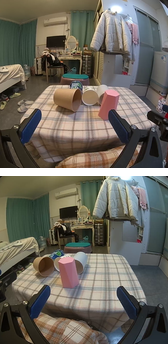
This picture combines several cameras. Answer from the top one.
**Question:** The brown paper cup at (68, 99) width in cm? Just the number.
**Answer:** 7.8

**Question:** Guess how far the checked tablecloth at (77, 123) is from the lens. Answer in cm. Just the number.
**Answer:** 24.9

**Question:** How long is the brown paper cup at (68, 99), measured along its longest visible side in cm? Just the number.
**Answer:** 11.6

